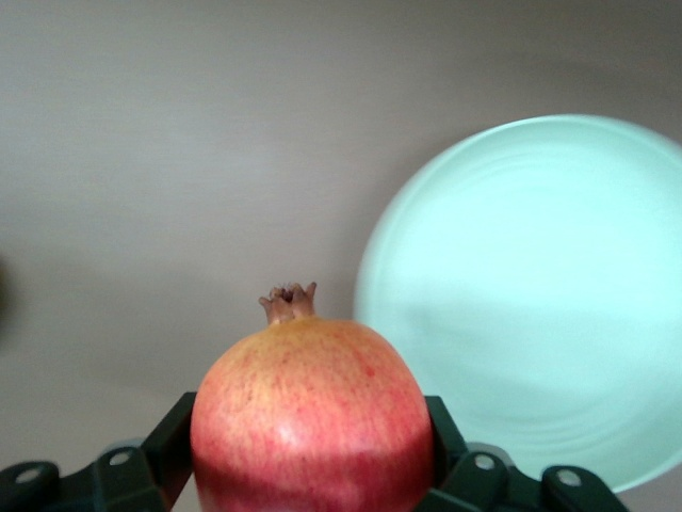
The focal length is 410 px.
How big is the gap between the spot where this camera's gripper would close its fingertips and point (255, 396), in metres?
0.053

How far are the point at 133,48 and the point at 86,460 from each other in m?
0.279

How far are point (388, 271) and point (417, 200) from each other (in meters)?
0.047

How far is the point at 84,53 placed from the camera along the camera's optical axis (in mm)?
266

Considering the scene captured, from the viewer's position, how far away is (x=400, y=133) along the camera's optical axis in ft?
0.862

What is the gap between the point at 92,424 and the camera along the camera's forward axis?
11.03 inches

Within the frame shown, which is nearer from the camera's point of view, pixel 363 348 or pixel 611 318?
pixel 363 348

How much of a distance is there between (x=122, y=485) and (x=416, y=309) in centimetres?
19.4

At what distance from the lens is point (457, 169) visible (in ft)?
0.822

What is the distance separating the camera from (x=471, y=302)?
0.264 meters

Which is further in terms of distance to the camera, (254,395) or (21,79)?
(21,79)

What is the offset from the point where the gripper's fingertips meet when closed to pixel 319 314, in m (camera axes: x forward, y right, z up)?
(0.107, -0.005, 0.023)

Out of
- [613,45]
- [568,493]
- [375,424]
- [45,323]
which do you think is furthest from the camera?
[45,323]

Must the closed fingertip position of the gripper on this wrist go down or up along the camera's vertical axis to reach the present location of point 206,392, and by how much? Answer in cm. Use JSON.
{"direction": "up", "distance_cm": 1.8}

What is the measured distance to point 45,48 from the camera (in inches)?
10.49

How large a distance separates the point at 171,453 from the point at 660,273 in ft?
0.958

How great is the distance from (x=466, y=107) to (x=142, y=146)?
211 mm

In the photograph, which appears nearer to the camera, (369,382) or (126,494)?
(126,494)

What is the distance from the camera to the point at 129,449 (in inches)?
4.44

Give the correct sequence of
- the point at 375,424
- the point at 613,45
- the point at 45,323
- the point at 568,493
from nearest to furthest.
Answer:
the point at 568,493, the point at 375,424, the point at 613,45, the point at 45,323

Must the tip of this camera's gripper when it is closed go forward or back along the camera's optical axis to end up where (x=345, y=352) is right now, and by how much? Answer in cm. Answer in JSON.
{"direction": "back", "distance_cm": 3.6}

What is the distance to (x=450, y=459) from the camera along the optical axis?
0.376 feet

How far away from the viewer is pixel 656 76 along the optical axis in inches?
10.10

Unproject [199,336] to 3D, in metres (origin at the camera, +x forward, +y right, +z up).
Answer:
(0.274, -0.096, -0.053)

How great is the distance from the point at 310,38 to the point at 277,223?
0.392 ft

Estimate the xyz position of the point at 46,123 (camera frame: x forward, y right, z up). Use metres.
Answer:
(0.269, -0.196, 0.089)

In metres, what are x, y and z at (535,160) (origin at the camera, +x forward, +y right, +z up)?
(0.255, 0.119, 0.060)
